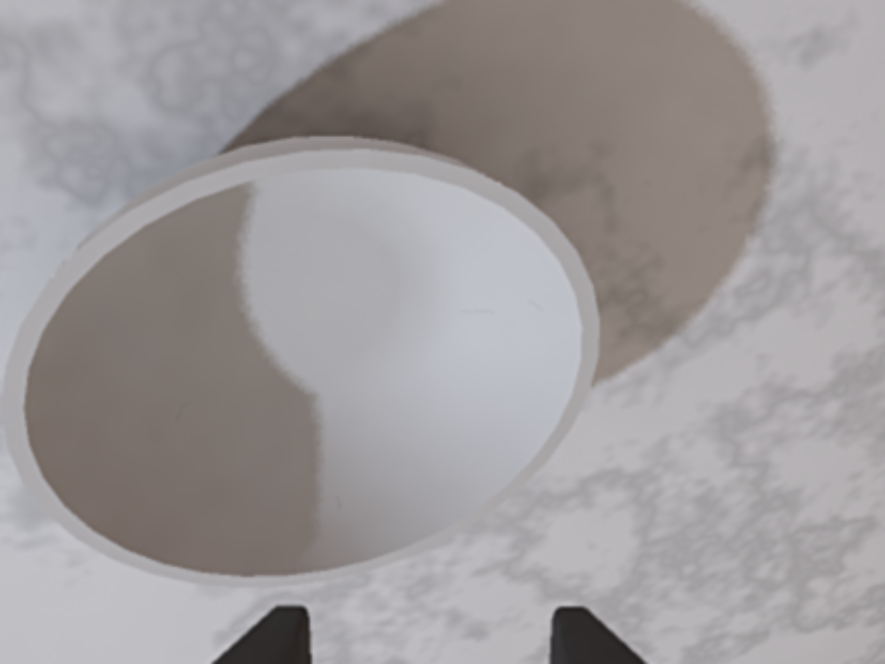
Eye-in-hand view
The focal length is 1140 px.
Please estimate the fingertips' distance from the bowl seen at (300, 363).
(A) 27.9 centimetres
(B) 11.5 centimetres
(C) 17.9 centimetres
(B) 11.5 centimetres
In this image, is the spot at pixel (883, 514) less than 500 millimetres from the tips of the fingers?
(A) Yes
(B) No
(A) Yes
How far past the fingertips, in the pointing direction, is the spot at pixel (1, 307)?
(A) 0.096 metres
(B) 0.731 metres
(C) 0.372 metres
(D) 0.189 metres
(A) 0.096 metres
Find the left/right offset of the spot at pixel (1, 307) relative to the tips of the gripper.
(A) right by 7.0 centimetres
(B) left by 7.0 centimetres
(B) left by 7.0 centimetres
